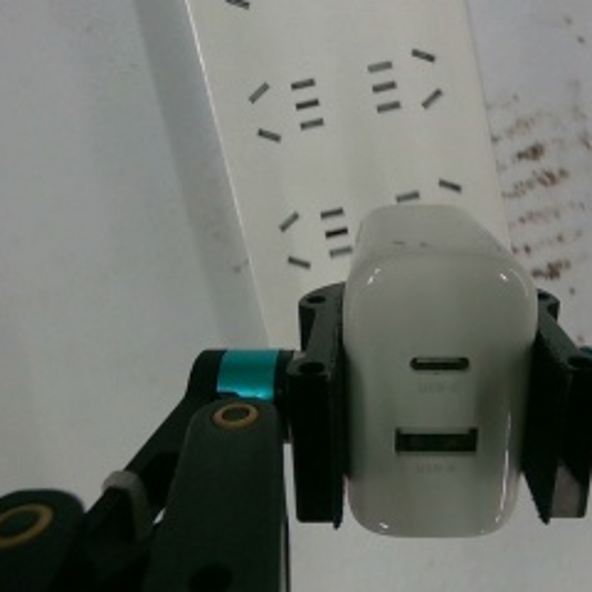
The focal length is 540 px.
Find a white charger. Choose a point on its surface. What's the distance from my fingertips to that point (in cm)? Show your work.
Where the fingertips would meet: pixel (409, 326), depth ≈ 11.2 cm
White charger: pixel (437, 381), depth ≈ 8.5 cm
Forward = object depth − fingertip depth = 8.5 − 11.2 = -2.7 cm
Right of the fingertips ≈ 0.2 cm
Down from the fingertips ≈ 0.7 cm
Distance = √(forward² + right² + down²) = √((-2.7)² + 0.2² + 0.7²) = 2.8 cm
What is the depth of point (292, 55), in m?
0.169
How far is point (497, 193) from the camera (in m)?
0.175
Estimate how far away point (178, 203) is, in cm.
20.3
